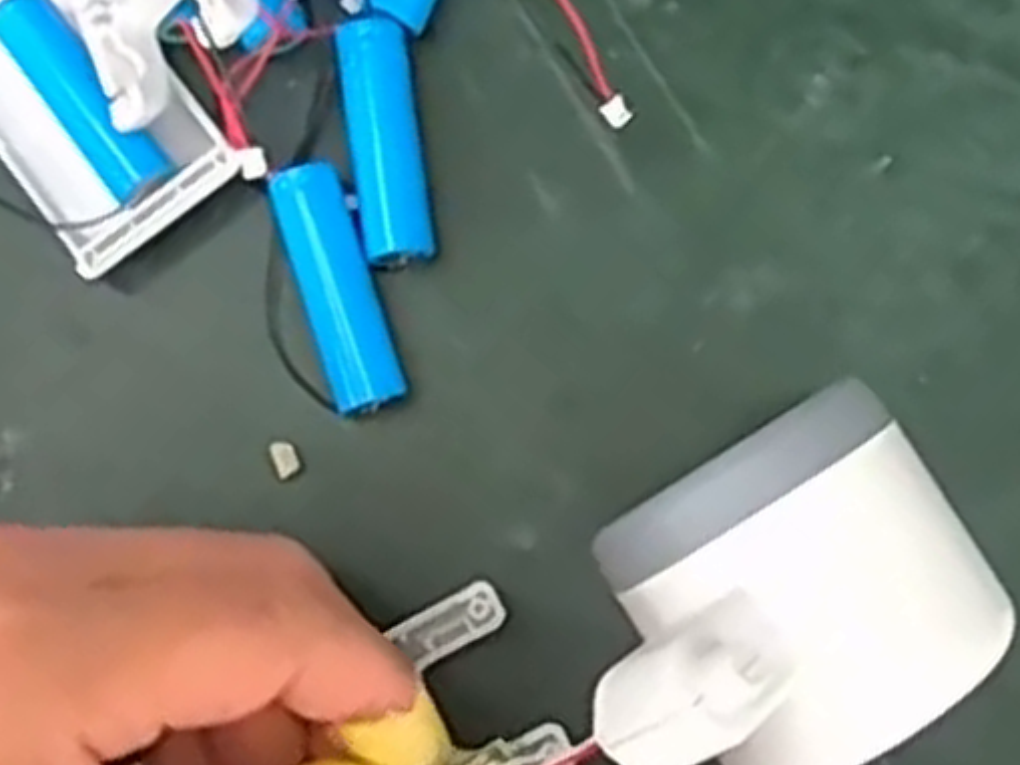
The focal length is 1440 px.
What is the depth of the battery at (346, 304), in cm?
29.4
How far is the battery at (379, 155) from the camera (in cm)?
30.1
